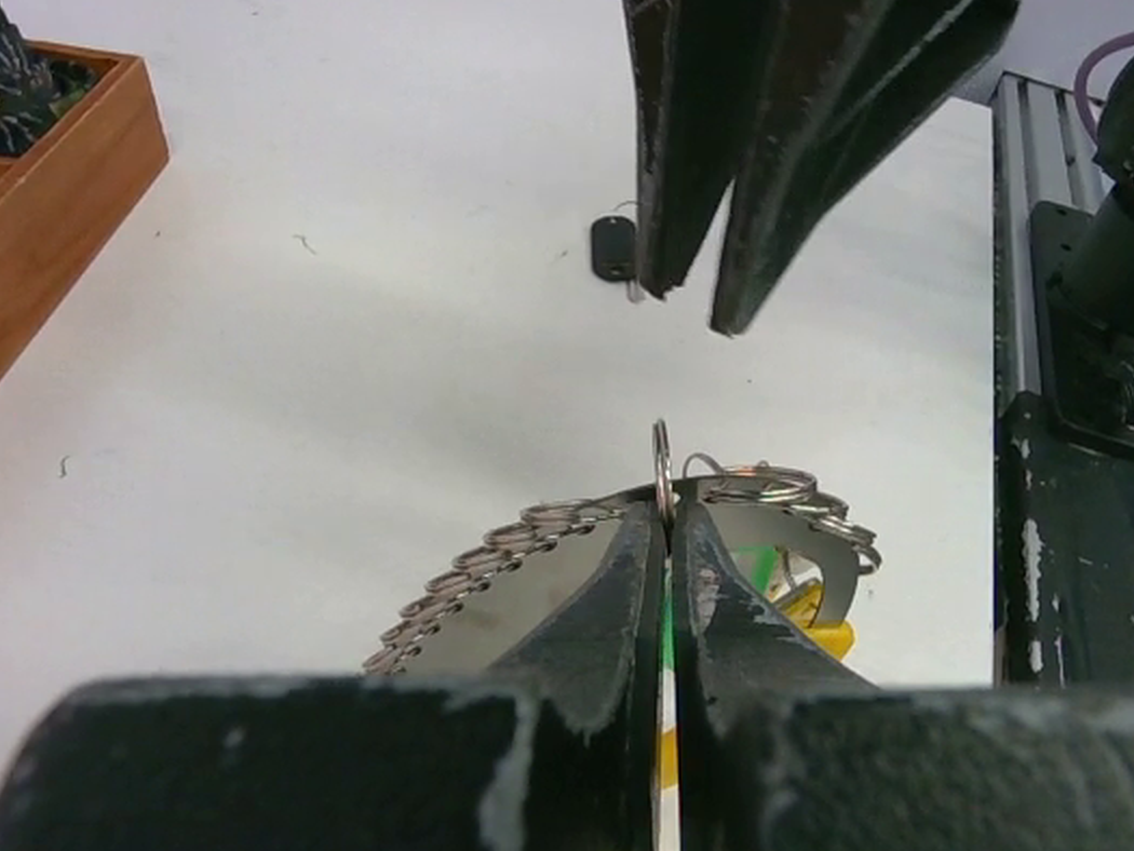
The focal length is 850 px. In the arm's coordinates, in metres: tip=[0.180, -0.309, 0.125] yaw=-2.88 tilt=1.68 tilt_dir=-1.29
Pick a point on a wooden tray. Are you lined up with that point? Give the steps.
Wooden tray: at (52, 206)
Spot straight below the gripper: (611, 783)
Offset right in the picture ≈ -0.218 m
Offset up in the picture ≈ 0.177 m
Picture right, in the arm's axes = (cos(yaw), sin(yaw)) = (cos(-2.88), sin(-2.88)) = (-0.966, -0.259)
Picture up, in the arm's axes = (-sin(yaw), cos(yaw)) = (0.259, -0.966)
Move = offset right × picture right + offset up × picture up = -0.218 × (-0.966, -0.259) + 0.177 × (0.259, -0.966) = (0.256, -0.115) m
New position = tip + move = (0.180, -0.309) + (0.256, -0.115) = (0.436, -0.424) m
Distance to move = √(0.256² + (-0.115)²) = 0.281 m
Lined up (within 0.02 m)? 0.281 ≥ 0.02, so no
